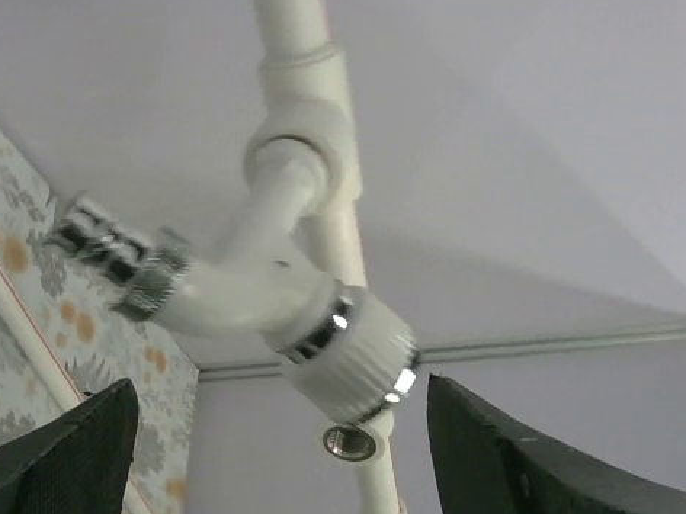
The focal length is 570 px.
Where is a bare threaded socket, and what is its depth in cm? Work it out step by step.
Location: (350, 440)
Edge pixels: (323, 443), (375, 443)
Span in pixels = 375 - 323 = 52 px
Real span ~ 2.7 cm
Distance = focal length * real span / span in pixels = 570 * 2.7 / 52 = 29.6 cm
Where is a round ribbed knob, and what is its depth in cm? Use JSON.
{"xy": [353, 353], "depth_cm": 16.7}
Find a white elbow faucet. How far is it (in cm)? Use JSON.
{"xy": [269, 280], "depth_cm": 15.7}
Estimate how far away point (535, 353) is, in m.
1.001
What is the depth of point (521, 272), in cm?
83.8
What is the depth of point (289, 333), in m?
0.165
